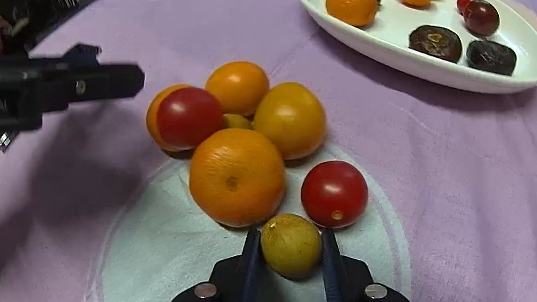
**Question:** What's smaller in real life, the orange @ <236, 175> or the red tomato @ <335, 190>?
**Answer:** red tomato

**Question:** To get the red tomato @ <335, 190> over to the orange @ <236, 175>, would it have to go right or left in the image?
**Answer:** left

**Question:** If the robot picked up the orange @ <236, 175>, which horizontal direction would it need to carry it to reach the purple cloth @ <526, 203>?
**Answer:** right

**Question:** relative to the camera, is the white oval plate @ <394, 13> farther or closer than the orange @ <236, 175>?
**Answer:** farther

